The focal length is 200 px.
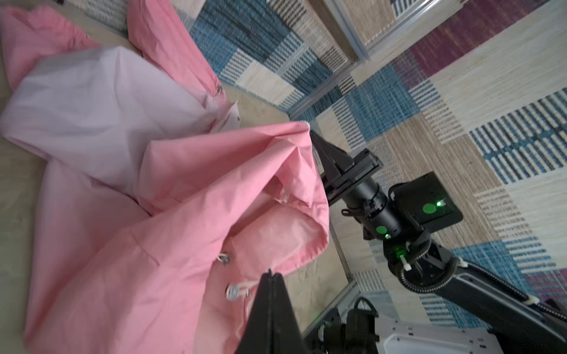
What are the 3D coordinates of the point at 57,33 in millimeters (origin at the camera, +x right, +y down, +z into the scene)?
(-364, -219, 333)

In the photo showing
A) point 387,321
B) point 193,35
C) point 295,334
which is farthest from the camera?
point 193,35

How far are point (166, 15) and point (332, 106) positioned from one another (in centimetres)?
66.5

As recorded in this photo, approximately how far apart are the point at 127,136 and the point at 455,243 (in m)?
0.867

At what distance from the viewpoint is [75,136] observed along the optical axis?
269 millimetres

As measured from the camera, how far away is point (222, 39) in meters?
0.587

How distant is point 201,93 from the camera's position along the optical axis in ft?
1.471

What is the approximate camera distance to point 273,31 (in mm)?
614

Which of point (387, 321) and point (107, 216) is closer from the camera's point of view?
point (107, 216)

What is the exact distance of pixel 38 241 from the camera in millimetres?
234

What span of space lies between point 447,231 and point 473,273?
0.387m

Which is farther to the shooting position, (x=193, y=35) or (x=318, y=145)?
(x=193, y=35)

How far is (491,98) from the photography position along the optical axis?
55.7cm

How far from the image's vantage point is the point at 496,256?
53.7cm

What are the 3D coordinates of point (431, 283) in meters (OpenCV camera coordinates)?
(0.237, 0.157, 0.296)

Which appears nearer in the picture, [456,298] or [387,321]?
[456,298]

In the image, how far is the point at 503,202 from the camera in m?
0.532

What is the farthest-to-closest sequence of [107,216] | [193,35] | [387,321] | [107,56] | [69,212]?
[193,35]
[387,321]
[107,56]
[107,216]
[69,212]

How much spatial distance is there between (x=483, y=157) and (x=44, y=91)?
954mm

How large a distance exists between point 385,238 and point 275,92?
69.7 centimetres

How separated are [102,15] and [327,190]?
1.958ft

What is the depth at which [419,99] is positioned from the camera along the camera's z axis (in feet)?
2.195

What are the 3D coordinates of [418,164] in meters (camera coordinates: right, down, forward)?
(0.487, -0.022, 0.662)
